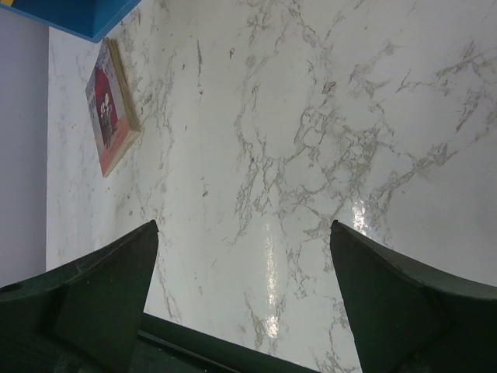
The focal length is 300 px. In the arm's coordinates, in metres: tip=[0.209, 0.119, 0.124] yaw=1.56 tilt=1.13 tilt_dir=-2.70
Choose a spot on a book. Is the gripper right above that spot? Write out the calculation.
Book: at (114, 120)
Where the gripper would land: (344, 222)
Offset right in the picture ~ -0.365 m
Offset up in the picture ~ 0.153 m
Picture right, in the arm's axes = (cos(yaw), sin(yaw)) = (cos(1.56), sin(1.56)) = (0.011, 1.000)
Picture up, in the arm's axes = (-sin(yaw), cos(yaw)) = (-1.000, 0.011)
Move = offset right * picture right + offset up * picture up = -0.365 * (0.011, 1.000) + 0.153 * (-1.000, 0.011) = (-0.157, -0.363) m
New position = tip + move = (0.209, 0.119) + (-0.157, -0.363) = (0.052, -0.244) m
Distance to move = sqrt((-0.157)**2 + (-0.363)**2) = 0.395 m
Lined up (within 0.02 m)? 0.395 >= 0.02, so no
